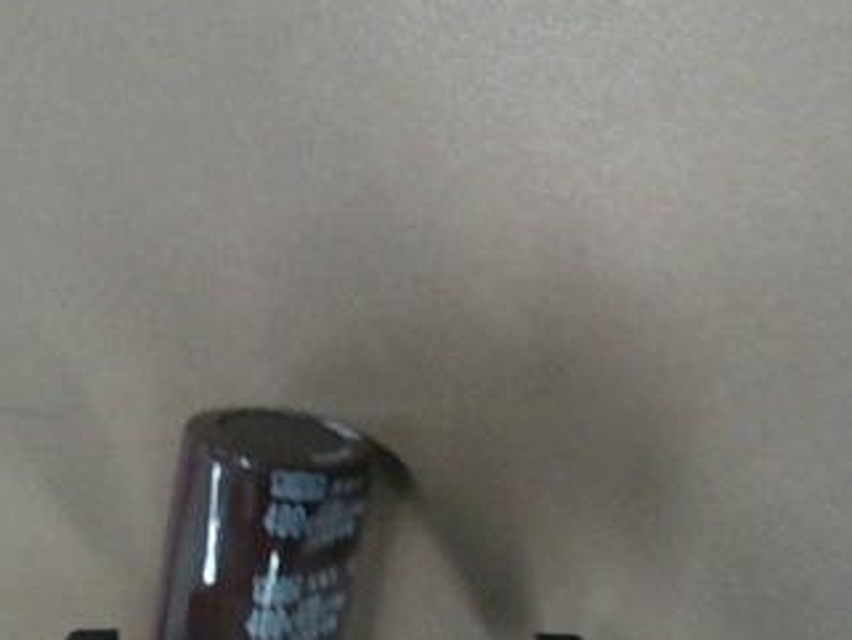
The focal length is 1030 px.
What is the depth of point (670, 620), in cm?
16.3
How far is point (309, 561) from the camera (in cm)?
15.1
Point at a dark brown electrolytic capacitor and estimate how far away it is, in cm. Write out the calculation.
Pixel: (269, 492)
Edges: (163, 604), (338, 634)
Apparent span = √((338 − 163)² + (634 − 604)²) = 178 px
True span ≈ 2.7 cm
Distance = focal length × true span / apparent span = 1030 × 2.7 / 178 = 15.6 cm
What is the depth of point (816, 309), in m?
0.151
